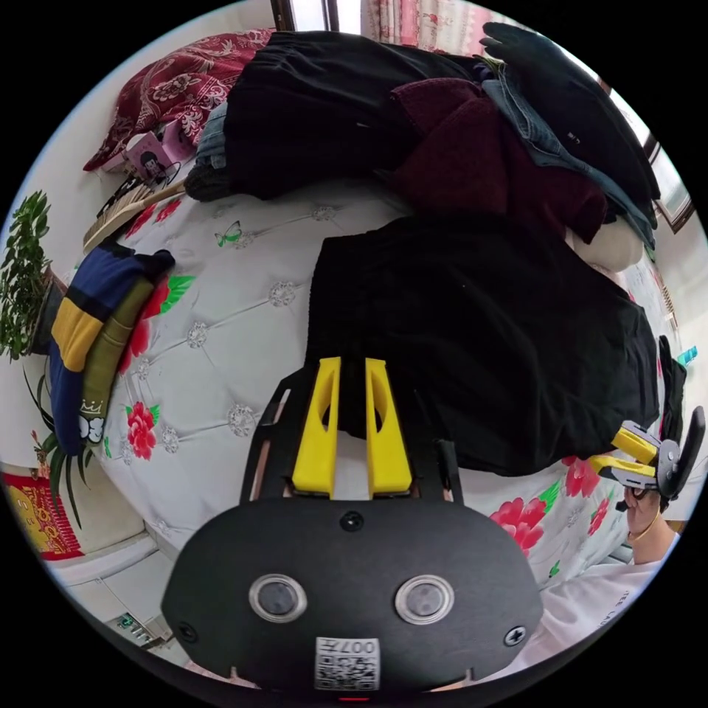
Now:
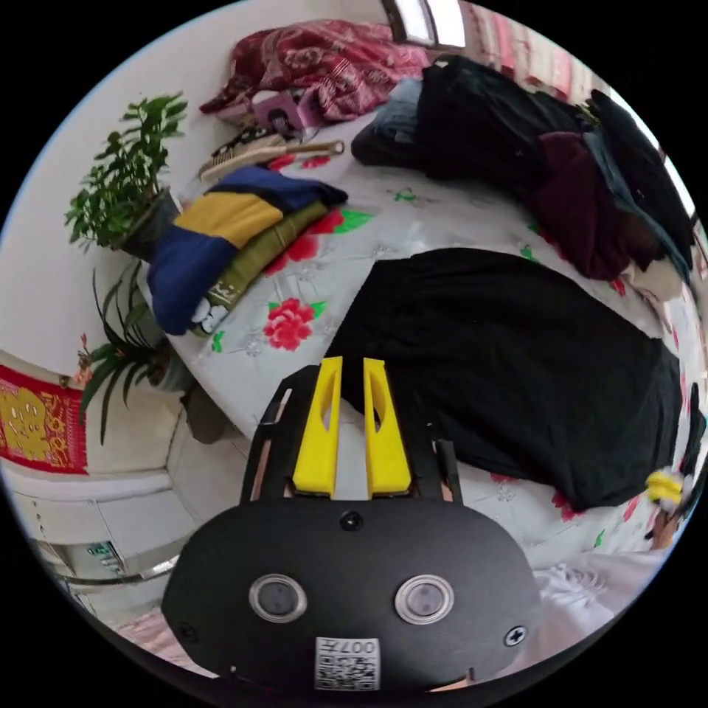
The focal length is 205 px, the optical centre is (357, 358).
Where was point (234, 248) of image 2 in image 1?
[76, 373]
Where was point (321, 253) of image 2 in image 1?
[150, 343]
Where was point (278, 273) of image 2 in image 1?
[127, 372]
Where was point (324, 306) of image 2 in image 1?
[159, 410]
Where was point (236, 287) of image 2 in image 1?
[97, 400]
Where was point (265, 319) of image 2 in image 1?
[127, 426]
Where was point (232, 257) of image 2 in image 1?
[82, 378]
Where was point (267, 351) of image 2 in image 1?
[134, 460]
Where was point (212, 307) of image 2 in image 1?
[89, 422]
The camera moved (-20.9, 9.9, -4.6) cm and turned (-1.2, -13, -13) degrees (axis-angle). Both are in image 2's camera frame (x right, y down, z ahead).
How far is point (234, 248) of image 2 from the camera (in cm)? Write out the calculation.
Match in image 1: (76, 373)
Lens distortion: too large to triangulate
Estimated depth ≈ 27.0 cm
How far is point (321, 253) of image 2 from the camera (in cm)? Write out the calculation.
Match in image 1: (150, 343)
Lens distortion: too large to triangulate
Estimated depth ≈ 36.7 cm
